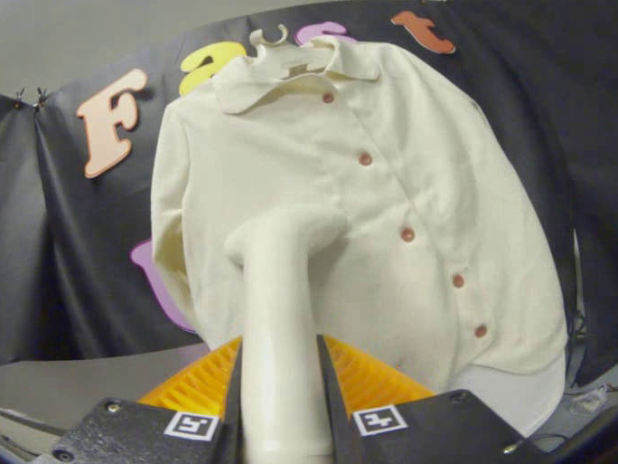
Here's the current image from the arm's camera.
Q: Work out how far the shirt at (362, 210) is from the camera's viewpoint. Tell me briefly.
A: The shirt at (362, 210) lies at roughly 28.5 cm from the camera.
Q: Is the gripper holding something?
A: Yes, a pale handheld device.
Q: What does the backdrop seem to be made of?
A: It seems to be made of black fabric or similar sheeting.
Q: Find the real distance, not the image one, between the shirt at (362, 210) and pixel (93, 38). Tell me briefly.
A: Measured in 3D, the distance from the shirt at (362, 210) to pixel (93, 38) is 236.9 cm.
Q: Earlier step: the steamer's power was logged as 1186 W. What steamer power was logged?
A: 1186 W
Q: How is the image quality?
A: Slightly soft, with wide-angle distortion.
